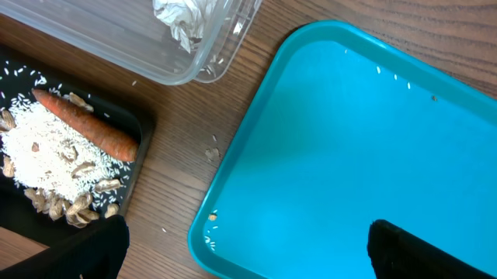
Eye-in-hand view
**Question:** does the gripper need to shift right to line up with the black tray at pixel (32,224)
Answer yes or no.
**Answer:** no

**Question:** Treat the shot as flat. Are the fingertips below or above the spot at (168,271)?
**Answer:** above

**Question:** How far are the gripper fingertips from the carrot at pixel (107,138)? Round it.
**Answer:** 21 centimetres

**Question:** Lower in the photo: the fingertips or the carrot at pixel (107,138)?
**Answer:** the fingertips

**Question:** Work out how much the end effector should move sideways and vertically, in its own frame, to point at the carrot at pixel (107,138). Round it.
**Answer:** left by 14 centimetres, down by 4 centimetres

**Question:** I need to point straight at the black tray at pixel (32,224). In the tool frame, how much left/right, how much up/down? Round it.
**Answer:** left by 27 centimetres, down by 16 centimetres

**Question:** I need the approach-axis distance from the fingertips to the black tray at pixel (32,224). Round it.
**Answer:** 16 centimetres

